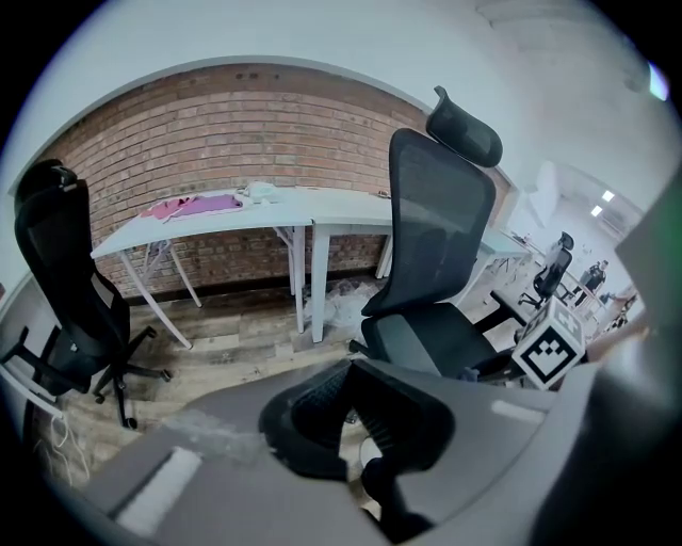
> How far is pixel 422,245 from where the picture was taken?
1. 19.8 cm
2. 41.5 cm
2
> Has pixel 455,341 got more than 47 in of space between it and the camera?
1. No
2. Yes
1
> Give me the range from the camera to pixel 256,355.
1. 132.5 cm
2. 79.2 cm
2
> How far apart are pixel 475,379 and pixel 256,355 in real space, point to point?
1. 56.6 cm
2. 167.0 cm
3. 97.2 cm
3
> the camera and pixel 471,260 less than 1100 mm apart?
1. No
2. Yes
2
